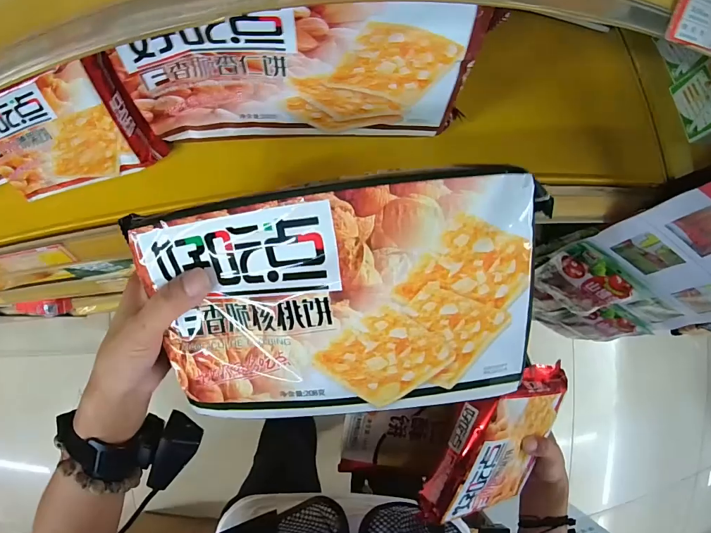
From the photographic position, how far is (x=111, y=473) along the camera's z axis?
25.0cm

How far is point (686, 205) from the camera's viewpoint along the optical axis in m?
0.268

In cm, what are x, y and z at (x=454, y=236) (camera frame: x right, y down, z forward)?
(4.8, -1.5, 20.4)

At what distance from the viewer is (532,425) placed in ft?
1.098

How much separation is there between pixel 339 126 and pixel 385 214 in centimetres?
12.9

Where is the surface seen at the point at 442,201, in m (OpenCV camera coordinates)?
(0.041, -0.030, 0.200)

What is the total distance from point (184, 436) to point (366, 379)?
0.499 ft

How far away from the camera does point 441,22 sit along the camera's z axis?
0.687 ft

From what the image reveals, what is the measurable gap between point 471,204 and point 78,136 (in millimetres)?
262

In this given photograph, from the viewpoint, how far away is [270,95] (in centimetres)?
26.7

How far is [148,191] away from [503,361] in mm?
278

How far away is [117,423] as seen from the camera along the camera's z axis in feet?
0.805

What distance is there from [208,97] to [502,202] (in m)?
0.201

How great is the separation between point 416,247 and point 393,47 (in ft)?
0.400

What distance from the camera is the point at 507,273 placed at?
0.212 metres

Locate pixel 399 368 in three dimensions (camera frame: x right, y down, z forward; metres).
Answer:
(0.025, 0.056, 0.238)

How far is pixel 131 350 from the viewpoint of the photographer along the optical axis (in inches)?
8.85

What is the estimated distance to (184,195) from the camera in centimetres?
30.4
